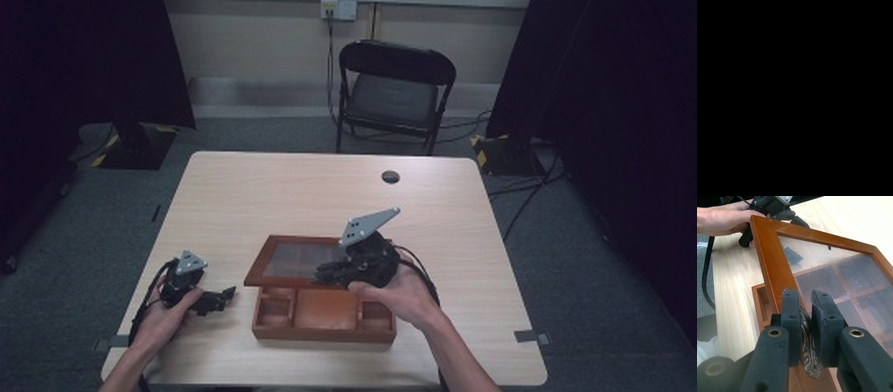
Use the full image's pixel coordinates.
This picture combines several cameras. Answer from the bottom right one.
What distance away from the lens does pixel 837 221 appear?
1.344 ft

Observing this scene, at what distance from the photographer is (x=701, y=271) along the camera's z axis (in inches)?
50.36

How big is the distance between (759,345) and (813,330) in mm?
36

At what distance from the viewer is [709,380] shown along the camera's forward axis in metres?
0.05

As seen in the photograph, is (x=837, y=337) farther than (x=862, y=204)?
No

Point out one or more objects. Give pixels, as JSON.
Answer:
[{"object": "glazed lid", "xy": [845, 273]}]

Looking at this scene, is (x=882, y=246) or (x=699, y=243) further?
(x=699, y=243)

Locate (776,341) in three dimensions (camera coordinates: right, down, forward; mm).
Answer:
(-7, 18, 65)

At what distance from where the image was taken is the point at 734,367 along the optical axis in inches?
2.34

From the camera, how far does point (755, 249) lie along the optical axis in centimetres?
38.6

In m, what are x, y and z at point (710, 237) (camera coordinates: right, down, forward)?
(-0.181, -0.122, 0.373)

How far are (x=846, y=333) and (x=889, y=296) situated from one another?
204 millimetres

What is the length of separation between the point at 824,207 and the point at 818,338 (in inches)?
17.23

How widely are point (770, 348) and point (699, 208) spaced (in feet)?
1.11

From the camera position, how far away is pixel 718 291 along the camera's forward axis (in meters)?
0.34

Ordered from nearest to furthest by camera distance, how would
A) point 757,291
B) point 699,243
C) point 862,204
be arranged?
point 757,291, point 862,204, point 699,243

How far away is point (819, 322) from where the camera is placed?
8.4 centimetres

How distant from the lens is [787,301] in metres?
0.09
